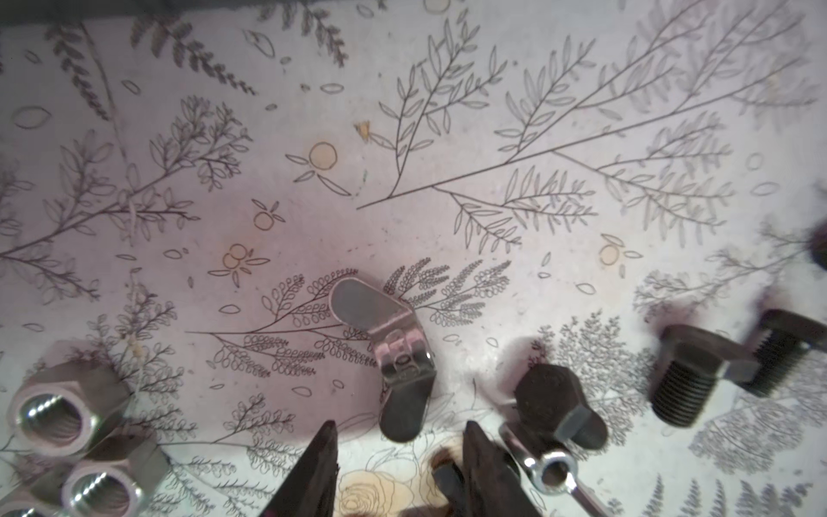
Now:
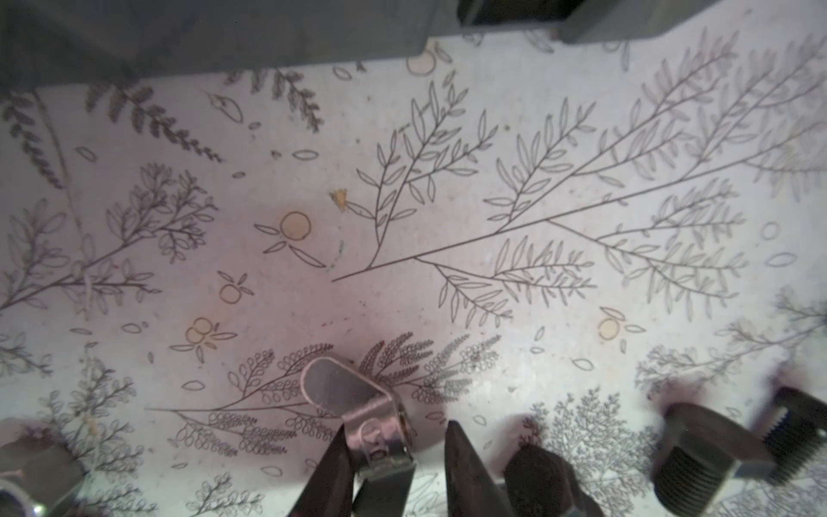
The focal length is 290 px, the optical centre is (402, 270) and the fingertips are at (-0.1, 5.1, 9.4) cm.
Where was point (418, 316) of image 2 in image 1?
[435, 242]
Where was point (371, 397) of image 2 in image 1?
[395, 312]
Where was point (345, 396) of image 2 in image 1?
[371, 311]
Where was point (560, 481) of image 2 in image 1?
[568, 384]
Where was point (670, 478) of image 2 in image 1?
[666, 390]
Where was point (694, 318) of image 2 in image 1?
[687, 244]
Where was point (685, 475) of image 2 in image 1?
[680, 385]
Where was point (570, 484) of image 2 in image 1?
[577, 386]
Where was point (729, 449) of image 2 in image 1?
[718, 352]
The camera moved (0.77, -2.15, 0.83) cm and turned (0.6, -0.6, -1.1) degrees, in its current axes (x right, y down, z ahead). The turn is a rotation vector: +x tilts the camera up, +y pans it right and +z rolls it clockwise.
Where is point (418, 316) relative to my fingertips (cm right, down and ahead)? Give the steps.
In image 1: (435, 242)
Lens distortion: small
With the camera's turn undone = (435, 242) rotated by (-0.6, 0.6, 1.1) degrees = (439, 246)
Shift in y = 246 − 316 = -70 px
Pixels from centre = 246 − 270 = -24 px
Depth = (focal length × move down − pixels from centre × move ahead) ÷ shift = (290 × (-2.15) − (-24) × 0.83) ÷ (-70) = (-623.5 − (-19.92)) ÷ (-70) = -603.58 ÷ (-70) = 8.6 cm
Right of the camera = (x − centre x) × depth ÷ focal length = (418 − 402) × 8.6 ÷ 290 = 0.5 cm
Down from the camera = (y − centre y) × depth ÷ focal length = (316 − 270) × 8.6 ÷ 290 = 1.4 cm
Offset = (right, down, depth) − fingertips = (0.5, 1.4, 8.6) − (-0.1, 5.1, 9.4) = (0.6, -3.7, -0.8) cm
Between the fingers? no
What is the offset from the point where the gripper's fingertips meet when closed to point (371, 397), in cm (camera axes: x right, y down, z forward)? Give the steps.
In image 1: (395, 312)
Lens distortion: small, but non-square pixels can throw off triangulation
Depth ≈ 8.8 cm
Right of the camera ≈ -0.9 cm
Down from the camera ≈ 3.6 cm
Offset = (right, down, depth) − fingertips = (-0.9, 3.6, 8.8) − (-0.1, 5.1, 9.4) = (-0.8, -1.5, -0.6) cm
Between the fingers? maybe
